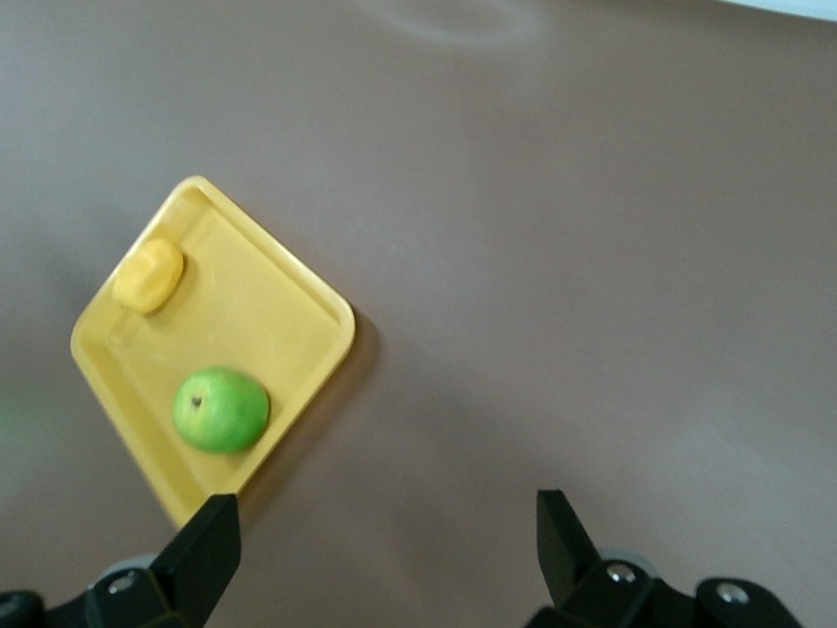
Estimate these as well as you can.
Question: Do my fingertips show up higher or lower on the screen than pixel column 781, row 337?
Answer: lower

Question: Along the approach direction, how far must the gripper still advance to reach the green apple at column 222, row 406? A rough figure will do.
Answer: 28 centimetres

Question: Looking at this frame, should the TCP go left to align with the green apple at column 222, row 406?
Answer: yes

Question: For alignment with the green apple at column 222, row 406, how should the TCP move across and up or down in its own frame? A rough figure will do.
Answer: left: 16 centimetres; down: 5 centimetres

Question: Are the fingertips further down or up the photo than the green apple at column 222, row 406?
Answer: down

